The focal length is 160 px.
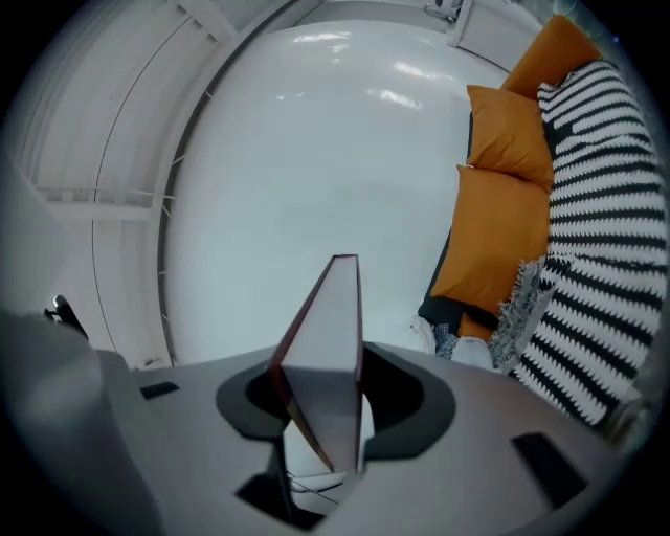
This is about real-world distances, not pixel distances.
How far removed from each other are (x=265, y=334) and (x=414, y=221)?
0.958 metres

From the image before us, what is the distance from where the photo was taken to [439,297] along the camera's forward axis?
0.529m

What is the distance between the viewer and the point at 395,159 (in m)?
0.567

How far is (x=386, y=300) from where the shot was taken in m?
0.649

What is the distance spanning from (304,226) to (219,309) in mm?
829

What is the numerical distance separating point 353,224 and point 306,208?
0.227m

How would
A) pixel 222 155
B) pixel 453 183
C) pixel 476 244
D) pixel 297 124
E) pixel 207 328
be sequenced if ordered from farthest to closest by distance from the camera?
pixel 207 328 → pixel 222 155 → pixel 297 124 → pixel 453 183 → pixel 476 244

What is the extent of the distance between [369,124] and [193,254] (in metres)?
1.367

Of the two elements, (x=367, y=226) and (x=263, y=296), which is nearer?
(x=367, y=226)

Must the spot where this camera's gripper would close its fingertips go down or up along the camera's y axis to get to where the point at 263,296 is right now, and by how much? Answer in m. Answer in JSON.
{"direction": "down", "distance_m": 0.117}

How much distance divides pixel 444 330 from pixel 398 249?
14.62 inches

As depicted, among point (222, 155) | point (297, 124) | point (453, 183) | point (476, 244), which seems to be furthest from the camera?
point (222, 155)

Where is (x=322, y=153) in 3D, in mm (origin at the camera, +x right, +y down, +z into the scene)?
(-56, -512, 634)

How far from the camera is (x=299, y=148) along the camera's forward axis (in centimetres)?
65.5

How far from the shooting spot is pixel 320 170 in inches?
25.47

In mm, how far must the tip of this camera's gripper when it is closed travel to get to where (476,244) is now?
552

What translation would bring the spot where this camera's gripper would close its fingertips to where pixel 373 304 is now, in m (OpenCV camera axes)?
(0.172, 0.116, 0.558)

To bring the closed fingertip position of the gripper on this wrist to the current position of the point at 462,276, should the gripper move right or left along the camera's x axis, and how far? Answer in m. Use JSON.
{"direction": "right", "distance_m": 0.413}

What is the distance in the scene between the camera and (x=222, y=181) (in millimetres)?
788

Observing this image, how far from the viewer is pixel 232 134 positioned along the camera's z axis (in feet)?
2.422

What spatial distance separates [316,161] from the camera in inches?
25.42

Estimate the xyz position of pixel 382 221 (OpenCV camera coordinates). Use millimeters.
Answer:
(193, -178, 615)

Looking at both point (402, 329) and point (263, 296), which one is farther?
point (263, 296)

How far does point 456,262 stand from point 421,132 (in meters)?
0.578

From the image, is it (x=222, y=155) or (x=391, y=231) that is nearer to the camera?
(x=391, y=231)

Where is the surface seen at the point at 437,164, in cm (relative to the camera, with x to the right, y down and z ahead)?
(42.5, -41.9, 52.6)

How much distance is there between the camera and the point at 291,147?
2.176 feet
